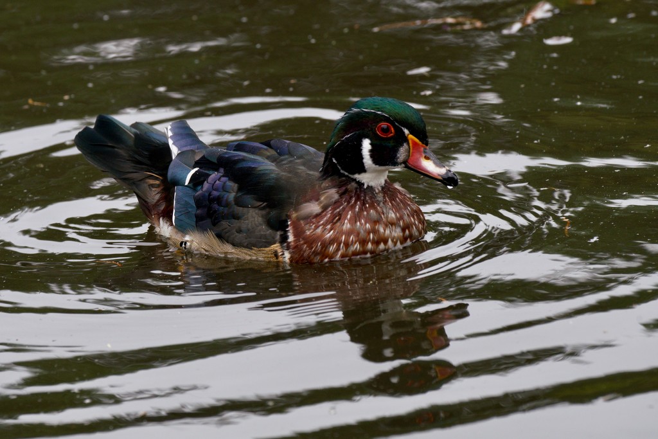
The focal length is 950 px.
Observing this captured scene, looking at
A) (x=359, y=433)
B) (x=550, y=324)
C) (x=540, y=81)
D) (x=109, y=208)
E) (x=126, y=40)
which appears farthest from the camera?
(x=126, y=40)

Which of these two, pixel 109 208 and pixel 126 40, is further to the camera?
pixel 126 40

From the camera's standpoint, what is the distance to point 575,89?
396 inches

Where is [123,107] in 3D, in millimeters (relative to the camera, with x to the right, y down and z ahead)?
(-2300, -1252, 10609)

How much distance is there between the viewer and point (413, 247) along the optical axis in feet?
24.5

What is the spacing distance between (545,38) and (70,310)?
7.14 metres

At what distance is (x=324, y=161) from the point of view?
7590mm

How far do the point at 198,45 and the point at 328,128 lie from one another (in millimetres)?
3254

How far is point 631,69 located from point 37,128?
648 centimetres

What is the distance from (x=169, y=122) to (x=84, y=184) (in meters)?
1.38

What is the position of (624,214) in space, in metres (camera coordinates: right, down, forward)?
(2.29, -0.04, 7.34)

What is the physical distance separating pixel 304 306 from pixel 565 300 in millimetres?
1717

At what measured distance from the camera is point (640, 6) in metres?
12.1

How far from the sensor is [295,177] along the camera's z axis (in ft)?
24.8

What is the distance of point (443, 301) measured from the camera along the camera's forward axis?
20.5ft

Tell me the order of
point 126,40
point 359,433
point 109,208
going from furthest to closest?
point 126,40, point 109,208, point 359,433

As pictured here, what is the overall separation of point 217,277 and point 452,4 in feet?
23.3

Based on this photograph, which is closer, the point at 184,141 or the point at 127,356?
the point at 127,356

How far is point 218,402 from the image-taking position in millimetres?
5207

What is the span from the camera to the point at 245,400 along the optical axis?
17.1 ft

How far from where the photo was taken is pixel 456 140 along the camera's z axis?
934 cm

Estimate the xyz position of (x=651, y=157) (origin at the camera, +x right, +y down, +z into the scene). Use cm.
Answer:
(285, -55, 838)

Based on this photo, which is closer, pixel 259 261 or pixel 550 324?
pixel 550 324
